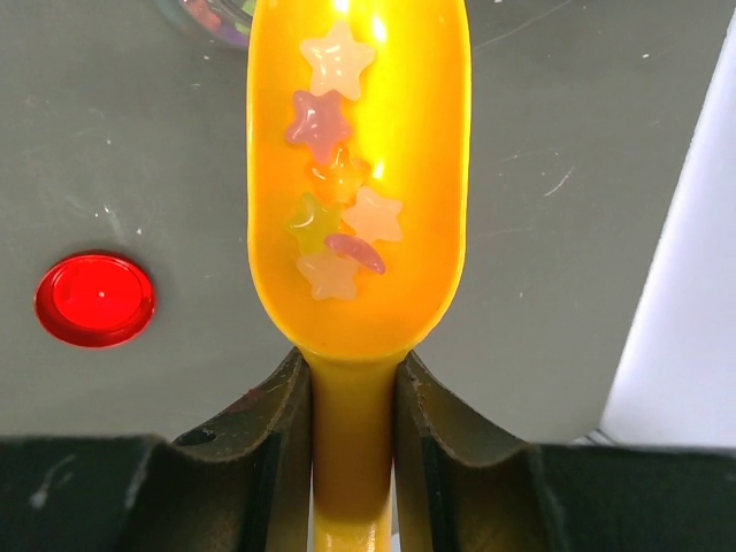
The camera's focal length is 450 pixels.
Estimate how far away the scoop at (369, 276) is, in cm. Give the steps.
Actual span ≈ 5.3 cm
Edges: (253, 276), (459, 276)
Span in the image = 459 − 253 = 206 px
Depth = focal length × actual span / span in the image = 450 × 5.3 / 206 = 11.6 cm
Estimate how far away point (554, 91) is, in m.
0.380
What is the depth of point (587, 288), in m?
0.527
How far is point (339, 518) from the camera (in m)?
0.118
